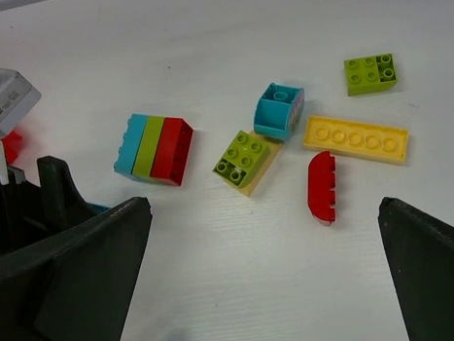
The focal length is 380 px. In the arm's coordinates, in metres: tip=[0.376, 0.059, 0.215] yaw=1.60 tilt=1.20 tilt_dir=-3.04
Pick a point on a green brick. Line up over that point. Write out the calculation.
Green brick: at (369, 75)
Spot straight below the gripper: (310, 252)
Offset right in the picture ≈ 0.067 m
Offset up in the picture ≈ 0.163 m
Picture right, in the arm's axes = (cos(yaw), sin(yaw)) = (cos(1.60), sin(1.60)) = (-0.029, 1.000)
Picture up, in the arm's axes = (-sin(yaw), cos(yaw)) = (-1.000, -0.029)
Move = offset right × picture right + offset up × picture up = 0.067 × (-0.029, 1.000) + 0.163 × (-1.000, -0.029) = (-0.165, 0.062) m
Target = tip + move = (0.376, 0.059) + (-0.165, 0.062) = (0.211, 0.121) m
Length of the move = √((-0.165)² + 0.062²) = 0.176 m
Lined up to begin with (within 0.02 m)? 0.176 ≥ 0.02, so no
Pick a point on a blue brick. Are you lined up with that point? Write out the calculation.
Blue brick: at (281, 102)
Spot straight below the gripper: (310, 252)
Offset right in the picture ≈ -0.016 m
Offset up in the picture ≈ 0.128 m
Picture right, in the arm's axes = (cos(yaw), sin(yaw)) = (cos(1.60), sin(1.60)) = (-0.029, 1.000)
Picture up, in the arm's axes = (-sin(yaw), cos(yaw)) = (-1.000, -0.029)
Move = offset right × picture right + offset up × picture up = -0.016 × (-0.029, 1.000) + 0.128 × (-1.000, -0.029) = (-0.128, -0.020) m
Target = tip + move = (0.376, 0.059) + (-0.128, -0.020) = (0.248, 0.039) m
Length of the move = √((-0.128)² + (-0.020)²) = 0.130 m
Lined up (within 0.02 m)? 0.130 ≥ 0.02, so no
